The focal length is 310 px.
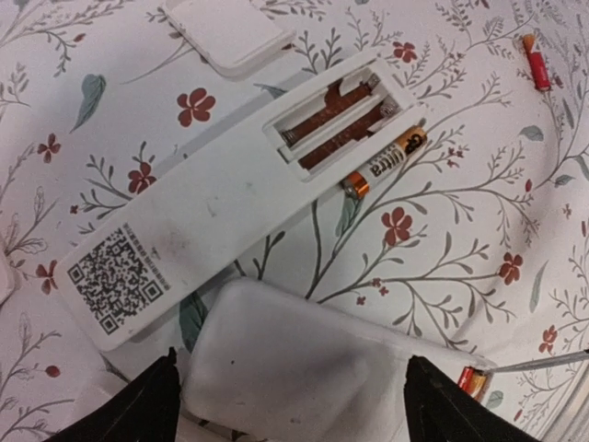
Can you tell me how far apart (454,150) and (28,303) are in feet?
0.670

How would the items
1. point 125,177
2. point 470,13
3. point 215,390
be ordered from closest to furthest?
point 215,390 < point 125,177 < point 470,13

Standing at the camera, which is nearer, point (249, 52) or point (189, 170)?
point (189, 170)

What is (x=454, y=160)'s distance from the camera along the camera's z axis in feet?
0.436

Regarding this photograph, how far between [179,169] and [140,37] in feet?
0.258

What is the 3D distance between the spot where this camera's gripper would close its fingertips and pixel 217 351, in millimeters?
26

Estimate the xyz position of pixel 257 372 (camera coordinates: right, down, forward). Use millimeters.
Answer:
(-11, 50, 93)

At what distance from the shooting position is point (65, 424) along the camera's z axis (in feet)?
0.309

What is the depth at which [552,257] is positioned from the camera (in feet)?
0.459

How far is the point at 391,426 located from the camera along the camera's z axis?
0.099 m

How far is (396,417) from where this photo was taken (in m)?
0.100

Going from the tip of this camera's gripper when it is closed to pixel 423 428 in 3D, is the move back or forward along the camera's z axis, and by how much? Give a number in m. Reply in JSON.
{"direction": "back", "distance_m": 0.018}

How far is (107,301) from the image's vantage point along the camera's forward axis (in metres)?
0.085

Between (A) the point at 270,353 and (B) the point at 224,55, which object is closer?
(A) the point at 270,353

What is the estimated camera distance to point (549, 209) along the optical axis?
142 millimetres

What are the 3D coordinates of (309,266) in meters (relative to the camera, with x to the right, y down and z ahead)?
(0.007, 0.019, 0.118)

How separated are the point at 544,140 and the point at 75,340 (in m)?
0.268

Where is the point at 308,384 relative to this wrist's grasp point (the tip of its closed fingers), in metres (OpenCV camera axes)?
(0.005, 0.005, 0.002)

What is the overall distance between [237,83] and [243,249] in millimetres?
71

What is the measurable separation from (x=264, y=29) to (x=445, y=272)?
0.135 m

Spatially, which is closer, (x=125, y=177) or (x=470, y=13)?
(x=125, y=177)

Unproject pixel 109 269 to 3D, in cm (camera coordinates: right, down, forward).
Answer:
(-5.7, 1.7, 8.7)

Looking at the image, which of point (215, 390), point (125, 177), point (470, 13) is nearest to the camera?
point (215, 390)

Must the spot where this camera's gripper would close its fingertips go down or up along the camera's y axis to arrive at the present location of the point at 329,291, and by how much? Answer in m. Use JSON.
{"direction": "up", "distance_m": 0.023}

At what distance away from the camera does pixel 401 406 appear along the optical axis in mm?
101

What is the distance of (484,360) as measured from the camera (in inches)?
4.91

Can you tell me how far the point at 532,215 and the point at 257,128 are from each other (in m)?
0.153
